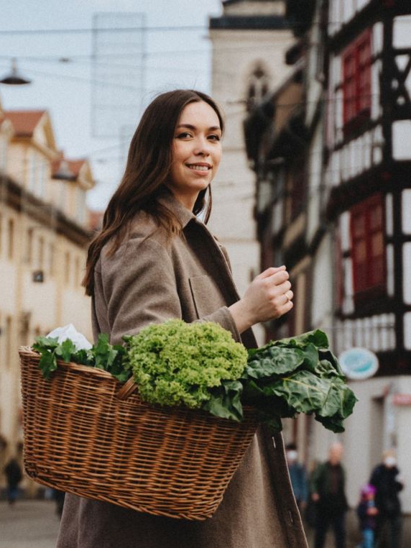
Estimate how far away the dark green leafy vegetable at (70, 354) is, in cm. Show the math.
Edge pixels: (32, 348), (125, 354)
True span ≈ 20.7 cm
Span in the image = √((125 - 32)² + (354 - 348)²) = 93 px
Focal length ≈ 1450 px
Depth = focal length × true span / span in the image = 1450 × 20.7 / 93 = 322.7 cm
